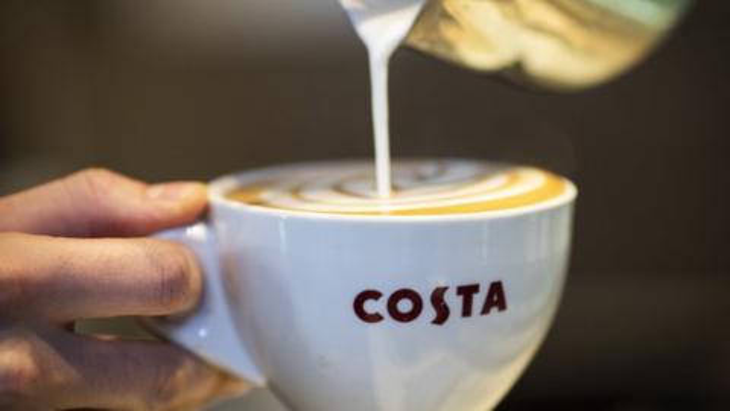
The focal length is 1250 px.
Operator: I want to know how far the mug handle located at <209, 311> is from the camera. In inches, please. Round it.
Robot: 14 in.
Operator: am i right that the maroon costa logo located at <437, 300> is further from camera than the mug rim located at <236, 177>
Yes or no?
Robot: No.
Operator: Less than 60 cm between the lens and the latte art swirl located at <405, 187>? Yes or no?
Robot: Yes.
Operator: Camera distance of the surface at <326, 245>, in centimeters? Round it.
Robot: 32 cm.
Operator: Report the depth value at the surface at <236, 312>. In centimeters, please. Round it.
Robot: 35 cm.
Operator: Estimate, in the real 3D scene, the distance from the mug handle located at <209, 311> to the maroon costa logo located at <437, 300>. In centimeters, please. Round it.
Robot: 7 cm.
